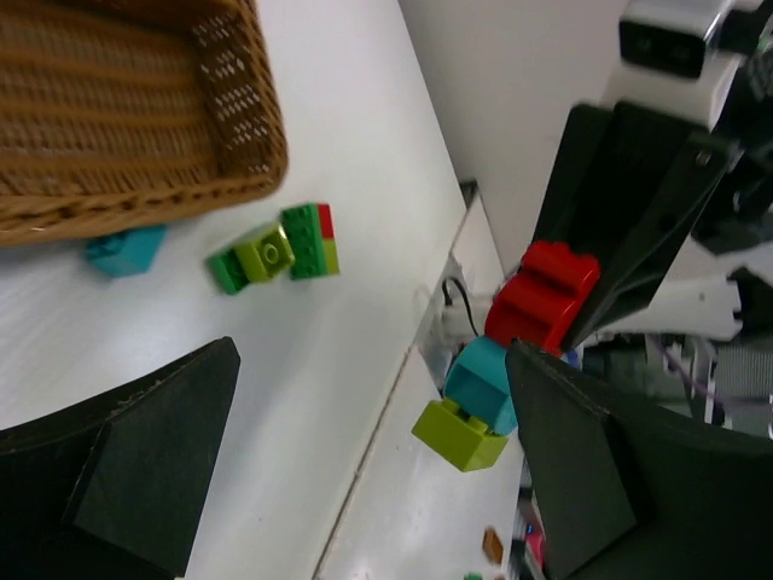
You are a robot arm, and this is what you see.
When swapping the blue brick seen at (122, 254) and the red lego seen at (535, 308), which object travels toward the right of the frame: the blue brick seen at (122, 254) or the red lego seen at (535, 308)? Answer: The blue brick.
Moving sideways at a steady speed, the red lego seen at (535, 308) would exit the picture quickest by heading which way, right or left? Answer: Right.
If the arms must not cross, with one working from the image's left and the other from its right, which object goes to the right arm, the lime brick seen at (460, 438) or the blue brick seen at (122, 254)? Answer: The lime brick.
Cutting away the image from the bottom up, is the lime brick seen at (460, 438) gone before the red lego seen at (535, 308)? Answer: Yes.
